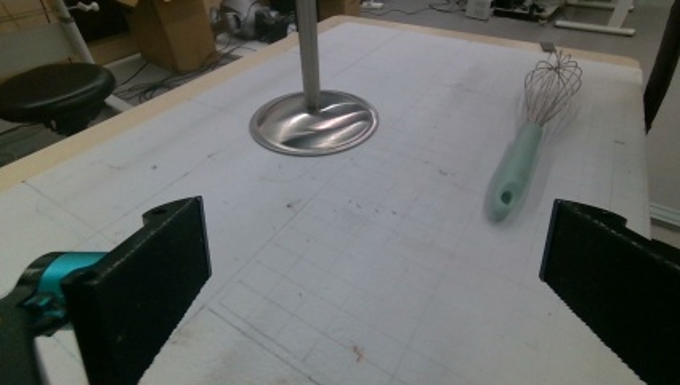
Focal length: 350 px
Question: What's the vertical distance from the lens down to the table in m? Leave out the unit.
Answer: 0.206

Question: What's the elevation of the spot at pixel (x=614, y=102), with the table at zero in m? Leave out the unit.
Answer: 0.000

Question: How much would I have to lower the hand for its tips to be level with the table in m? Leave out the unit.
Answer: 0.125

